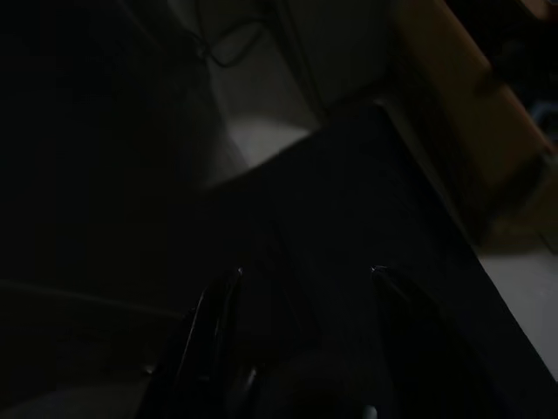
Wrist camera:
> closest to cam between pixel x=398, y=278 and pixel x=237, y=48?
pixel x=398, y=278
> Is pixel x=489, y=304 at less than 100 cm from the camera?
yes
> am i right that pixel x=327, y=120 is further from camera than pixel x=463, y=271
yes
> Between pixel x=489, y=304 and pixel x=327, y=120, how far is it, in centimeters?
approx. 49.8 cm
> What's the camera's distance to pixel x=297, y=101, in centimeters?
approx. 86.3 cm
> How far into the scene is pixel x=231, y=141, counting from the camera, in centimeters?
approx. 90.6 cm
